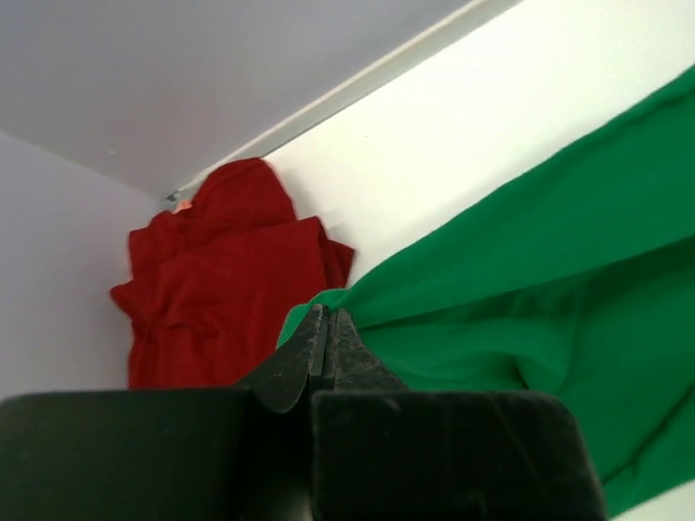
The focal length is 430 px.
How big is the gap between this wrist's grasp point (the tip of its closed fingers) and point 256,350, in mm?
270

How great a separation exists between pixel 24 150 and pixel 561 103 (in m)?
0.554

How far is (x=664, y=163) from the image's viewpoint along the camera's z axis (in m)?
0.255

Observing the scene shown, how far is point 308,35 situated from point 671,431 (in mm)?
459

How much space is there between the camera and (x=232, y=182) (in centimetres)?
43.1

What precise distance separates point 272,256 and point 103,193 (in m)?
0.280

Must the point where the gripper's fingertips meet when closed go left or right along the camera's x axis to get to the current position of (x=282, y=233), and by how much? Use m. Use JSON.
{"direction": "left", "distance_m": 0.060}

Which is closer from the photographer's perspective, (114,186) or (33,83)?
(33,83)

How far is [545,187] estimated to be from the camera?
24.9cm

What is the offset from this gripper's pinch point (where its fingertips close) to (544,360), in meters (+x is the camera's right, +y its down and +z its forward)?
(0.130, 0.044, 0.121)

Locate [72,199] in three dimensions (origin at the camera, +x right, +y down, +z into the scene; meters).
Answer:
(-0.323, -0.078, 0.488)

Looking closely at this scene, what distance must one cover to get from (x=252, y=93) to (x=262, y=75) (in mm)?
29

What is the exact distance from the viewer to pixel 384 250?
0.425 metres

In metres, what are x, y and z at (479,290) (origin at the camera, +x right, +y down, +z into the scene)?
(0.069, 0.013, 0.229)

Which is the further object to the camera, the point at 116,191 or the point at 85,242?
the point at 116,191

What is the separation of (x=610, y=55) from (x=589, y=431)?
315mm

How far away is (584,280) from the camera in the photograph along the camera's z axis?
0.926 ft

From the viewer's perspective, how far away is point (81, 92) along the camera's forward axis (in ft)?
1.411

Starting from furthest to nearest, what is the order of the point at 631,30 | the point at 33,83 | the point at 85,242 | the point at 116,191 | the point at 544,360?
1. the point at 116,191
2. the point at 85,242
3. the point at 33,83
4. the point at 631,30
5. the point at 544,360

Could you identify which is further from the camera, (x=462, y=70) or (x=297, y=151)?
(x=297, y=151)

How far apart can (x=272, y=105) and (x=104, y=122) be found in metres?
0.188

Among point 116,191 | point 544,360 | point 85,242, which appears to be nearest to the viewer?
point 544,360

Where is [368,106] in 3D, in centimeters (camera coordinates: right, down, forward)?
(2.0, -18.0, 47.7)

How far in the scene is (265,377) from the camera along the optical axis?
84 mm

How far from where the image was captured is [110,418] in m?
0.033

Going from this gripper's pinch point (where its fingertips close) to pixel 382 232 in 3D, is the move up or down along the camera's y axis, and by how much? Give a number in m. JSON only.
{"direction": "up", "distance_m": 0.050}

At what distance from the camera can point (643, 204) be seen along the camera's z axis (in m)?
0.248
